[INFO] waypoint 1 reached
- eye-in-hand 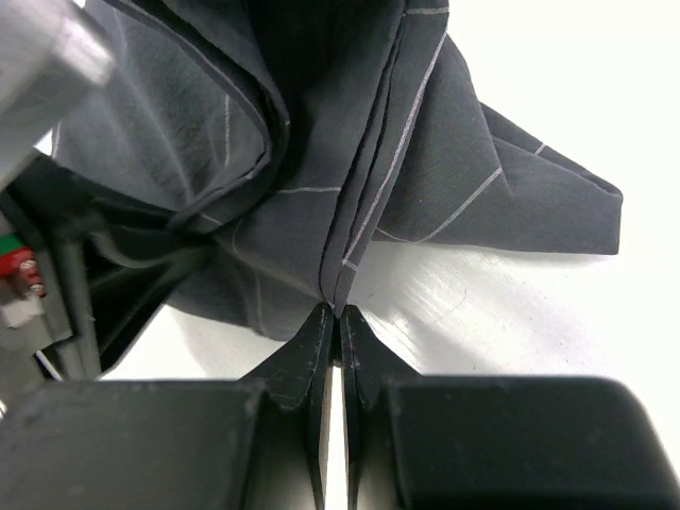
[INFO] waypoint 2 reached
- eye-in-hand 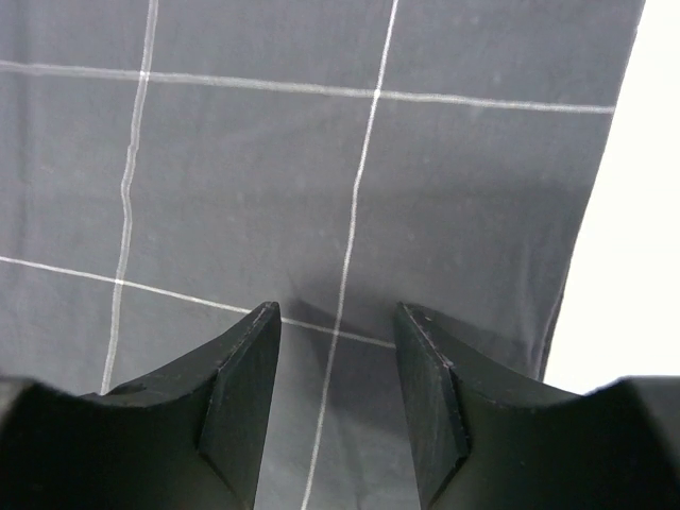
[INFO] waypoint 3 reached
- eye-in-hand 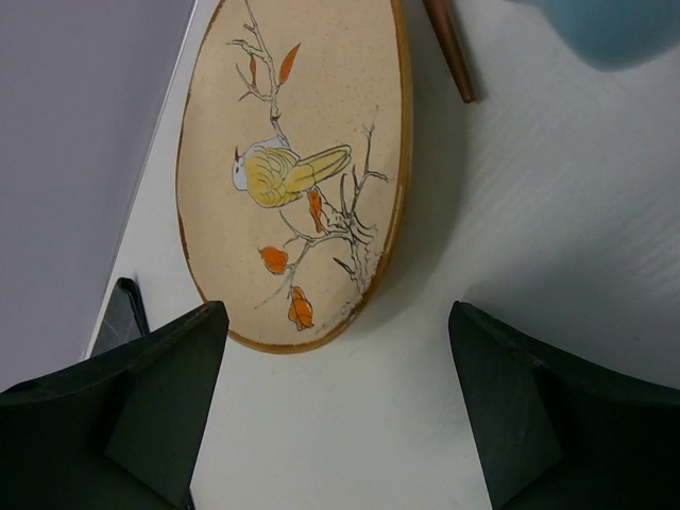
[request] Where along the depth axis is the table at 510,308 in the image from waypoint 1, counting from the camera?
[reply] about 17.0 cm
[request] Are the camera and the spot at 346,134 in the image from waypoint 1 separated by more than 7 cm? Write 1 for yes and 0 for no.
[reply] 1
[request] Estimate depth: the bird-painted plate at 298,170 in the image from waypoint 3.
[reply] about 20.9 cm
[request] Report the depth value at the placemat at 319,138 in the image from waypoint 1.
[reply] about 14.8 cm
